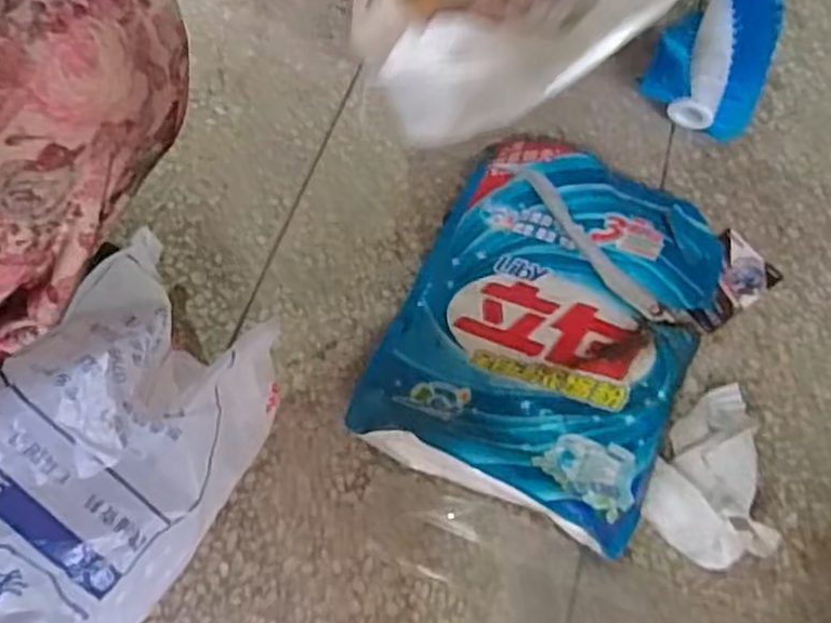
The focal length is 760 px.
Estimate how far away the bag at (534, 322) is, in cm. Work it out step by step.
Edge pixels: (614, 169), (471, 486)
Actual size ~ 26.4 cm
Size in the image = sqrt((614 - 471)**2 + (486 - 169)**2) = 348 px
Distance from the camera = focal length * actual size / size in the image = 760 * 26.4 / 348 = 57.7 cm
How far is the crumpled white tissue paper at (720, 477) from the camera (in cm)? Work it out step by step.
Edge pixels: (719, 386), (718, 571)
Actual size ~ 13.0 cm
Size in the image = sqrt((719 - 718)**2 + (571 - 386)**2) = 185 px
Distance from the camera = focal length * actual size / size in the image = 760 * 13.0 / 185 = 53.4 cm
